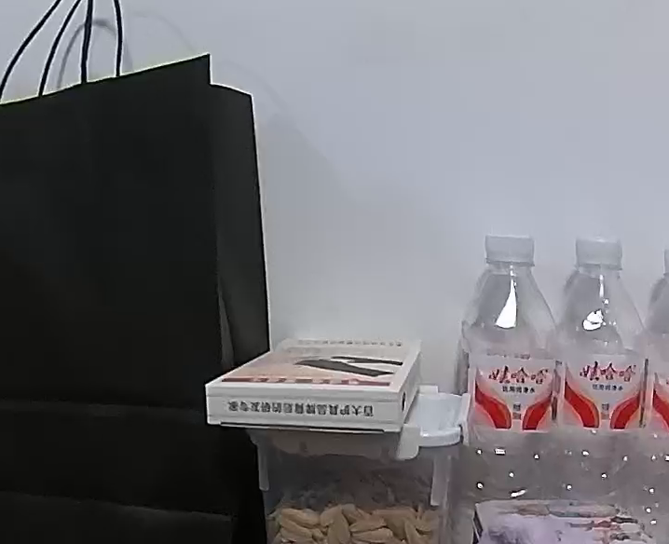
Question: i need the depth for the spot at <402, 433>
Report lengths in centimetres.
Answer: 33.4 centimetres

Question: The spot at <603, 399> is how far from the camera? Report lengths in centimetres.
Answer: 41.3 centimetres

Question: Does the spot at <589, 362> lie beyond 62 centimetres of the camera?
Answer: no

